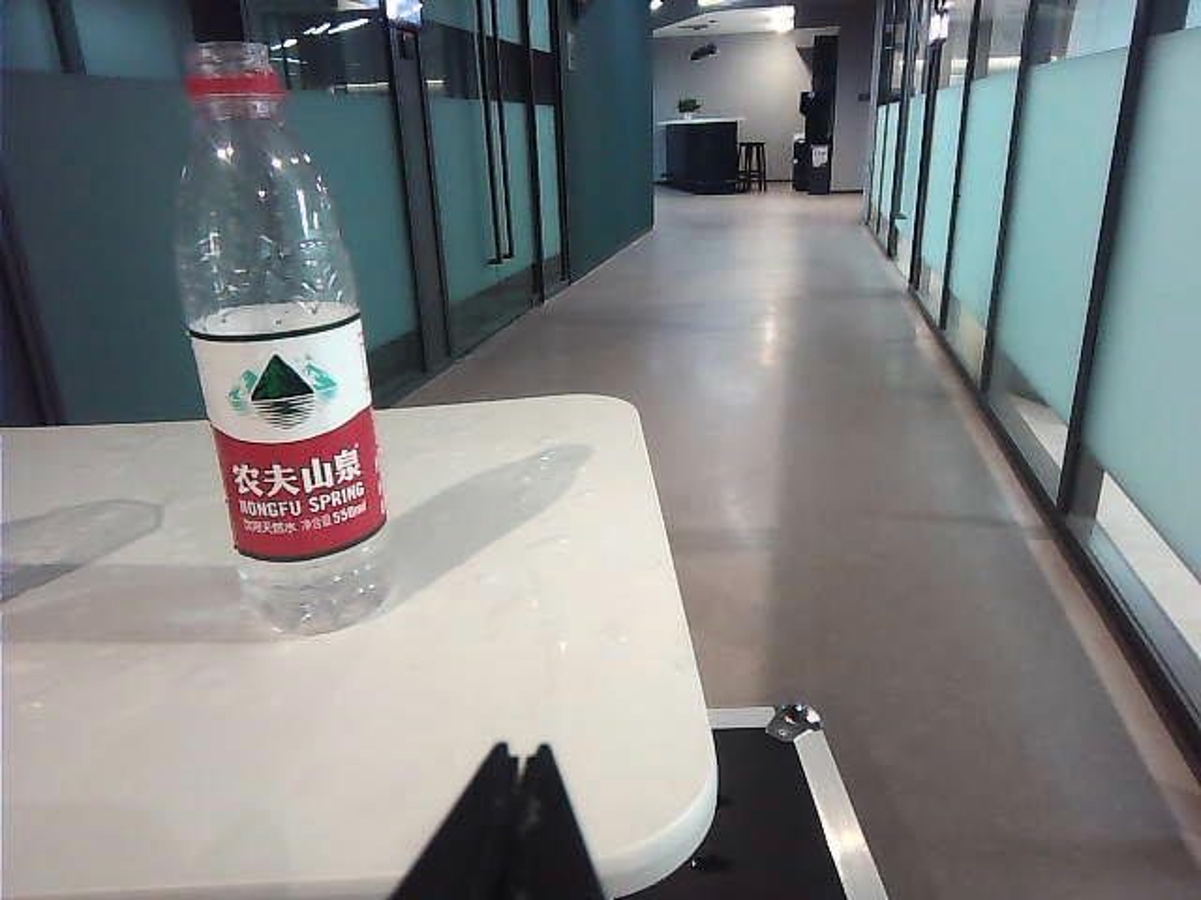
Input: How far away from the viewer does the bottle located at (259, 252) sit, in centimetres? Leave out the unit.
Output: 30.9
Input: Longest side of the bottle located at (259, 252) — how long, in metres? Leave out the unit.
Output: 0.225
